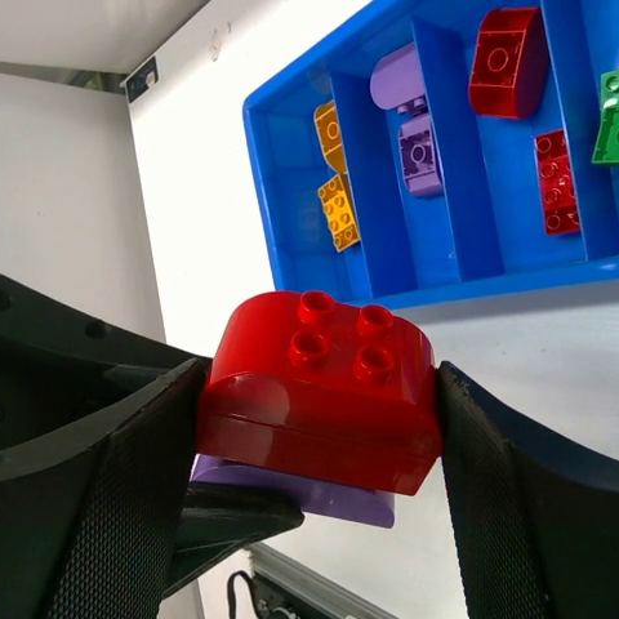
Q: To drag the purple lego near (x=339, y=502) across to the large red lego near (x=317, y=392), does it go up or down in the image? Return JSON.
A: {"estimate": "up"}
Q: Is the large red lego near (x=317, y=392) narrower than 8 cm or not? Return JSON.
A: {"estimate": true}
